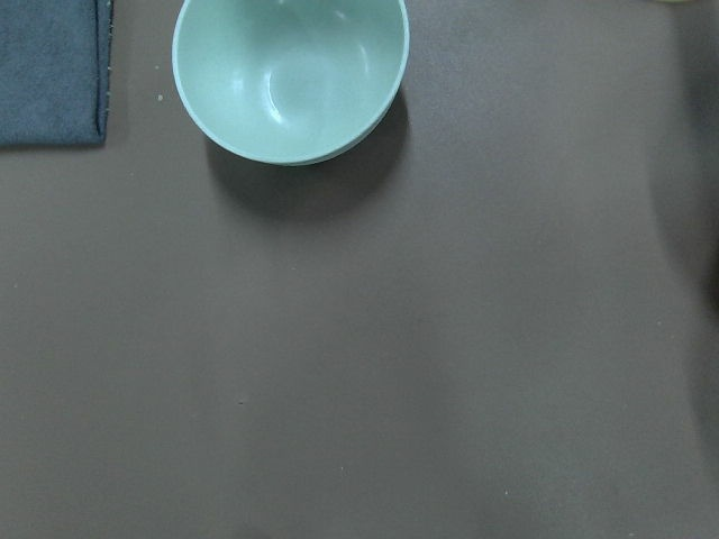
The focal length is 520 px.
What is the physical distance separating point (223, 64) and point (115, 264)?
151 mm

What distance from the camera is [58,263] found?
0.357m

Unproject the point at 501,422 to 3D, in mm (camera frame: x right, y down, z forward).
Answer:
(85, 93, 313)

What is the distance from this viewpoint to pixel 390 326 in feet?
1.066

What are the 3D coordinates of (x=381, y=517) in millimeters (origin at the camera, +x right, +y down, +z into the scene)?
(13, 153, 319)

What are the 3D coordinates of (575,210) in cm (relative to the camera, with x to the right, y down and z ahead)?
(13.0, -3.5, 31.4)

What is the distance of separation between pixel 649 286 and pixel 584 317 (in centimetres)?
4.1

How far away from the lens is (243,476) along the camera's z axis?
1.087 feet

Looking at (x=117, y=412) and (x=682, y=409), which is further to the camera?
(x=117, y=412)

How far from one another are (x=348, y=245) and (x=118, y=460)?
20.9cm

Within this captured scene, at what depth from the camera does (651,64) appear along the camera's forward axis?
1.029 ft

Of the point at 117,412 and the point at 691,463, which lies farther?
the point at 117,412

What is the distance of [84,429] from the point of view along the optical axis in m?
0.347

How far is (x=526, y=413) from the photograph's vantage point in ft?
1.021

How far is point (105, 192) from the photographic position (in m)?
0.356

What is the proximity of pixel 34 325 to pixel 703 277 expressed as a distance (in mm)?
430

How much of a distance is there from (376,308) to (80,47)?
0.893 feet

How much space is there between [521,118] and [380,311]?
149 millimetres

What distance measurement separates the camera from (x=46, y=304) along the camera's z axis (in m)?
0.356

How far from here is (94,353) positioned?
35.0 cm

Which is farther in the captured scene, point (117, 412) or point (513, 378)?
point (117, 412)
